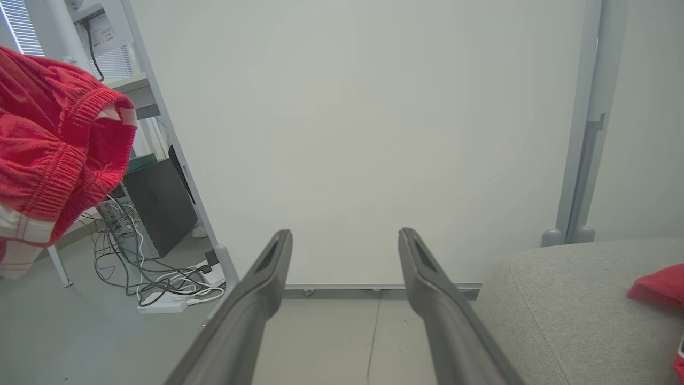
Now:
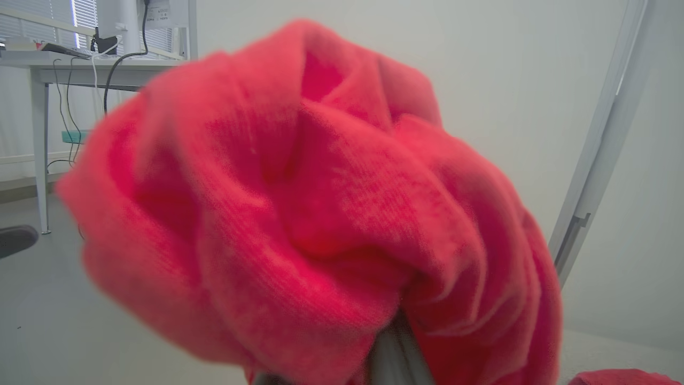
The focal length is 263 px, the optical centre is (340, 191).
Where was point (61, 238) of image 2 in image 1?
[84, 287]
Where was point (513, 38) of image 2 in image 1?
out of view
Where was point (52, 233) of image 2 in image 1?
[74, 284]
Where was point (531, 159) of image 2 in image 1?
[528, 73]
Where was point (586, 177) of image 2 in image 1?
[591, 77]
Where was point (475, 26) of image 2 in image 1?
out of view
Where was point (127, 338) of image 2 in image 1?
[170, 363]
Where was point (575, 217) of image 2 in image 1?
[589, 122]
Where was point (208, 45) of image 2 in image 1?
[158, 50]
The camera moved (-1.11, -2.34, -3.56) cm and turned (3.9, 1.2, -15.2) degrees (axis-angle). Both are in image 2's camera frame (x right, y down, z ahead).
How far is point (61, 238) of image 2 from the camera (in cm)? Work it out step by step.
In image 1: (84, 287)
Lens distortion: too large to triangulate
Depth by eye ≈ 117.2 cm
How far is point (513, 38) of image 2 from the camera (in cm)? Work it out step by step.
In image 1: out of view, so can't triangulate
Depth by eye ≈ 49.1 cm
